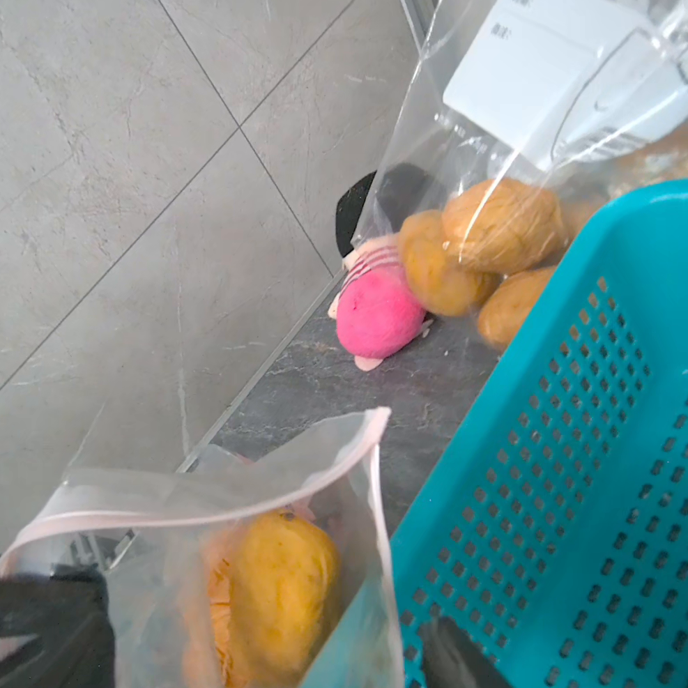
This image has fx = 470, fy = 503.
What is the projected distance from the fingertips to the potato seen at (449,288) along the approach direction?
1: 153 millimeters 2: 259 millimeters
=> 2
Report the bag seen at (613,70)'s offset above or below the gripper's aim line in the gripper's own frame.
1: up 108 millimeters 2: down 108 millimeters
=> 1
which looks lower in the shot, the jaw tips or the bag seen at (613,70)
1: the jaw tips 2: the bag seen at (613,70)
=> 1
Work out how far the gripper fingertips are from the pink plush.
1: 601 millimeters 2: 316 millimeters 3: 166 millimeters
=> 2
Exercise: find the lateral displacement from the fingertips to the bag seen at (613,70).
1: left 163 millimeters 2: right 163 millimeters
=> 2
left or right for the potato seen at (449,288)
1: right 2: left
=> 1
